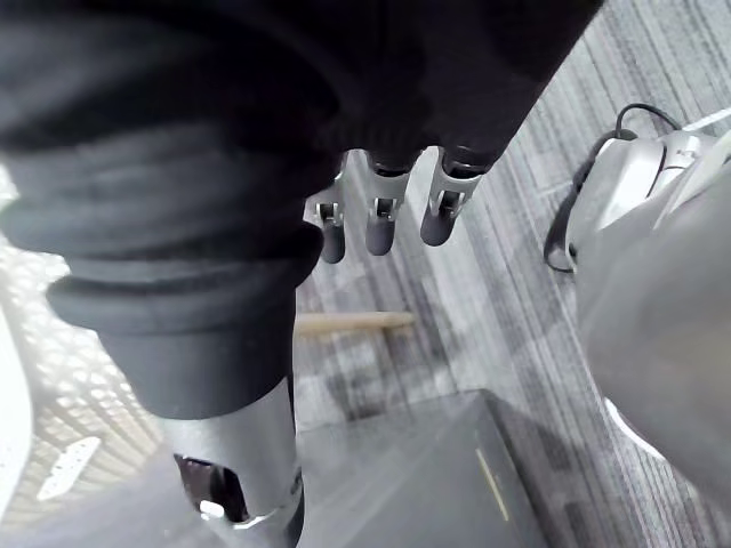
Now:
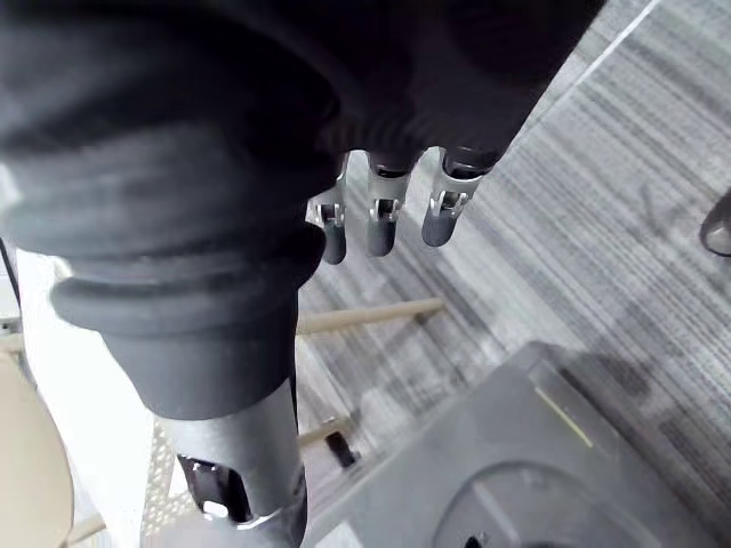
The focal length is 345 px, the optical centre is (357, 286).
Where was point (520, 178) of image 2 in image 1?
[538, 230]
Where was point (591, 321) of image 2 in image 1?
[545, 391]
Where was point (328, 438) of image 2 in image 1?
hidden
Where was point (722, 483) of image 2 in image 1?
out of view
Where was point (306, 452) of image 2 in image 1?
hidden
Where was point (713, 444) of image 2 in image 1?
[605, 535]
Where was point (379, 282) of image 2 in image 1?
[356, 273]
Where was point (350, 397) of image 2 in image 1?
hidden
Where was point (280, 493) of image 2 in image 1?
on the gripper
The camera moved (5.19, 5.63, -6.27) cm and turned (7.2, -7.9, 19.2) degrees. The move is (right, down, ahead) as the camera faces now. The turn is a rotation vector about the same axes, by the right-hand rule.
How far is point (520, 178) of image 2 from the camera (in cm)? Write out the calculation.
In image 1: (538, 230)
Lens distortion: small
Corrected for the turn = (538, 230) rotated by (-7.2, 7.9, -19.2) degrees = (574, 203)
Parallax in x = 574 - 520 = 54 px
Pixels from centre = 574 - 357 = 217 px
Depth = (focal length * move right - pixels from centre * move ahead) / parallax = (345 * 5.19 - 217 * (-6.27)) / 54 = (1790.55 - (-1360.59)) / 54 = 3151.14 / 54 = 58.4 cm
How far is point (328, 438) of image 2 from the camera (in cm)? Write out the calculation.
In image 1: hidden, so can't triangulate
Depth: about 88.4 cm
